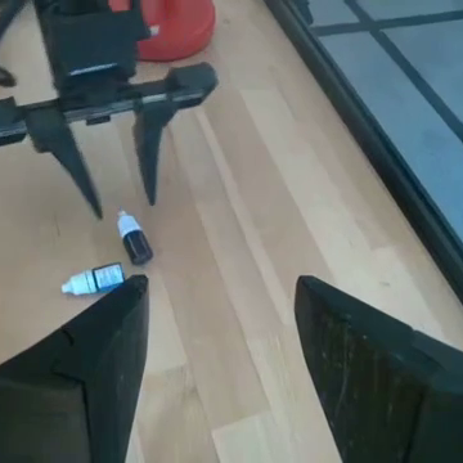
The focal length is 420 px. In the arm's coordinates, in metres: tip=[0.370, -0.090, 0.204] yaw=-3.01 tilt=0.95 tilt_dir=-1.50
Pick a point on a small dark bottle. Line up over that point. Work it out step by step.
Small dark bottle: pixel (136, 245)
Spot straight below the gripper: (173, 431)
Offset right in the image ~ -0.033 m
Offset up in the image ~ 0.132 m
Image right, in the arm's axes = (cos(yaw), sin(yaw)) = (cos(-3.01), sin(-3.01)) = (-0.991, -0.131)
Image up, in the arm's axes = (-sin(yaw), cos(yaw)) = (0.131, -0.991)
Move = offset right * image right + offset up * image up = -0.033 * (-0.991, -0.131) + 0.132 * (0.131, -0.991) = (0.050, -0.126) m
Goal = tip + move = (0.370, -0.090) + (0.050, -0.126) = (0.420, -0.216) m
Length of the move = sqrt(0.050**2 + (-0.126)**2) = 0.136 m
Lined up before moving (within 0.02 m)? 0.136 >= 0.02, so no
